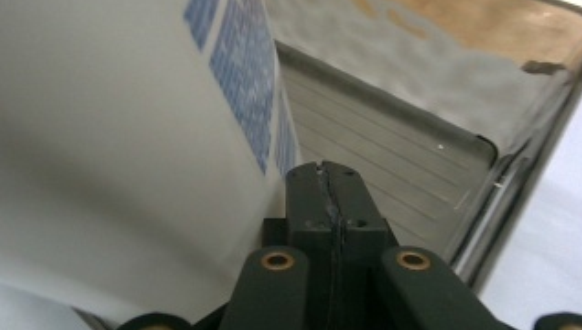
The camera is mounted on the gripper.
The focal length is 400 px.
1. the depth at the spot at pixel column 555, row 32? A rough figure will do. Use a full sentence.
The photo places the spot at pixel column 555, row 32 at a depth of 13 centimeters.
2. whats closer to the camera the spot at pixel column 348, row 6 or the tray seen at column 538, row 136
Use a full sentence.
Between the spot at pixel column 348, row 6 and the tray seen at column 538, row 136, the lens is nearest to the tray seen at column 538, row 136.
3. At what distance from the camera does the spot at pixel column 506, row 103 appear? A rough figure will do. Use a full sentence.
The z-distance from the camera to the spot at pixel column 506, row 103 is 17 centimeters.
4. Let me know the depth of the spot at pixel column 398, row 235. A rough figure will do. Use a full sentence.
From the lens, the spot at pixel column 398, row 235 is about 17 centimeters away.
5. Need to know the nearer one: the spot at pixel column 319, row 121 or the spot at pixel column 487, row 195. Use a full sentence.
From the camera's viewpoint, the closer of the spot at pixel column 319, row 121 and the spot at pixel column 487, row 195 is the spot at pixel column 487, row 195.
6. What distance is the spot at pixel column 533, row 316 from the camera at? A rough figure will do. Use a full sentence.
The distance from the camera to the spot at pixel column 533, row 316 is 15 centimeters.
